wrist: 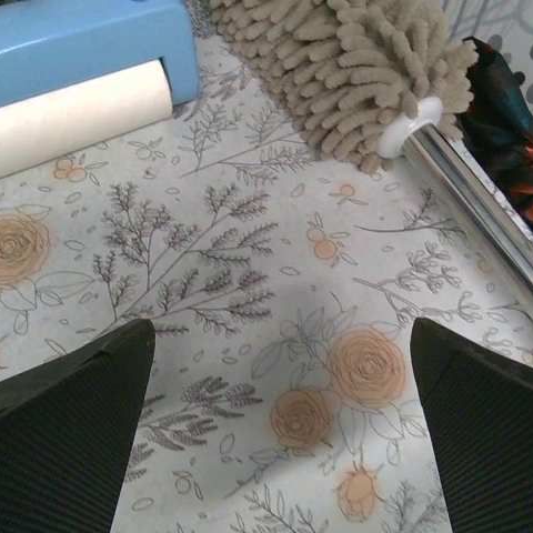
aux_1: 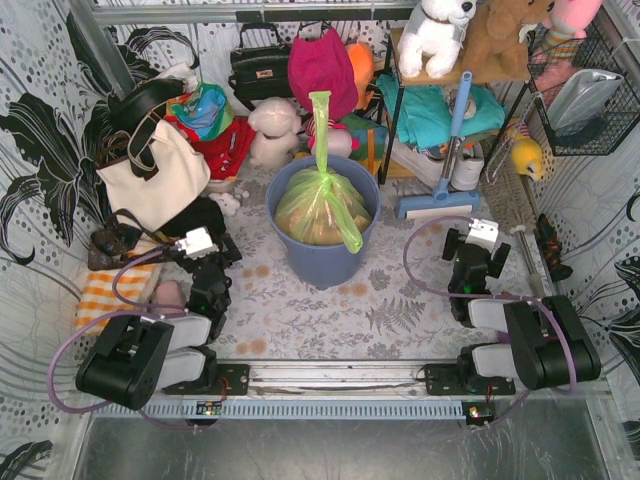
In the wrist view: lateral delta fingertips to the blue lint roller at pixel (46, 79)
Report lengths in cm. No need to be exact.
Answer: left: 10 cm
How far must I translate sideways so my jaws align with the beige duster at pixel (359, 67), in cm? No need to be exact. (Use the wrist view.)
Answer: right: 4 cm
